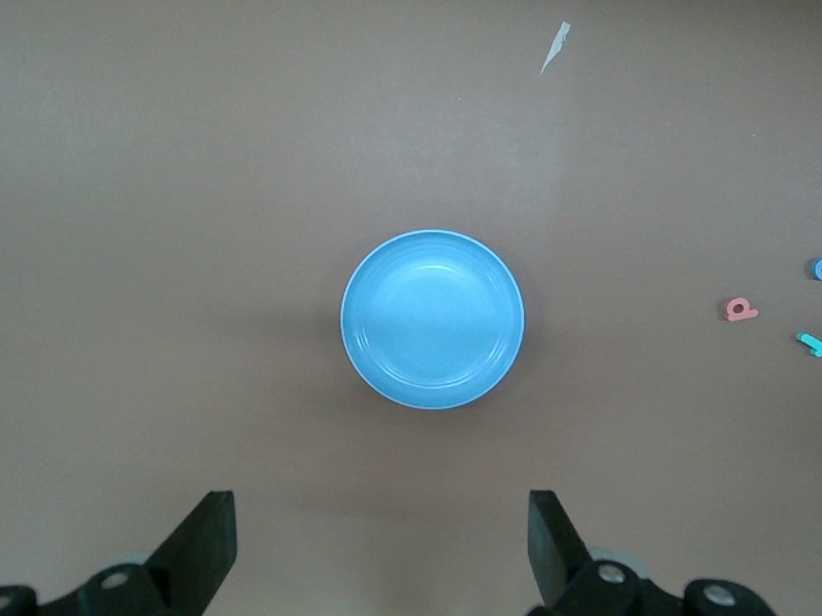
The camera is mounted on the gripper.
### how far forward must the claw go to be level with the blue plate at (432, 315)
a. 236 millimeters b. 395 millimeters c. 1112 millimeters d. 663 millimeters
b

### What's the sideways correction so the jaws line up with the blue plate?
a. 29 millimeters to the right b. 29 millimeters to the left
a

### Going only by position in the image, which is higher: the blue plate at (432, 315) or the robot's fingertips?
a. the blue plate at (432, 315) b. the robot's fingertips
a

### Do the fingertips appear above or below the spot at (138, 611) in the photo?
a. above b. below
a

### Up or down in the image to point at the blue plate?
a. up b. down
a

